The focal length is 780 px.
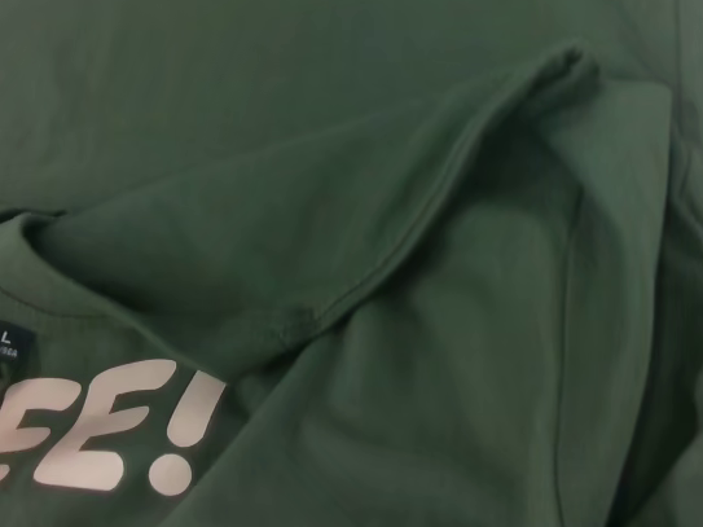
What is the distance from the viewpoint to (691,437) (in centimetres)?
21.4

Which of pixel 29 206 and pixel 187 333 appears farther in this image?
pixel 29 206

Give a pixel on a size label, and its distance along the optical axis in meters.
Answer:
[0,339], 0.315 meters

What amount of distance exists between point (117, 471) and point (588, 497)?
0.154m

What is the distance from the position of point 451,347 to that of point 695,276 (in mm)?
76

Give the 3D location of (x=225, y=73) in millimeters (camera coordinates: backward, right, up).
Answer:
(-346, -55, 84)

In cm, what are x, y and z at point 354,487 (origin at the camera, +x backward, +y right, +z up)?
(-23.6, 0.1, -6.7)

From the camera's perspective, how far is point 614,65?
0.916 ft

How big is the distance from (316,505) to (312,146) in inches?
5.41

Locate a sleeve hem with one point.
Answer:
(466, 156)

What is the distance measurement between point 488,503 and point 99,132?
0.781ft

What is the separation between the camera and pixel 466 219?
26.7 centimetres

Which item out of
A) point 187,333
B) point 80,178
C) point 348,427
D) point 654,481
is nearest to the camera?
point 654,481

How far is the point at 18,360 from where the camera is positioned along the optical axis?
31.0 centimetres

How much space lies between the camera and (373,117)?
303 mm

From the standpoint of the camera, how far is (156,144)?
33.9cm

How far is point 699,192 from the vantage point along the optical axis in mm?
244

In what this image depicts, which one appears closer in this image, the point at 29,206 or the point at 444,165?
the point at 444,165

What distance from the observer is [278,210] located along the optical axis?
0.298 metres
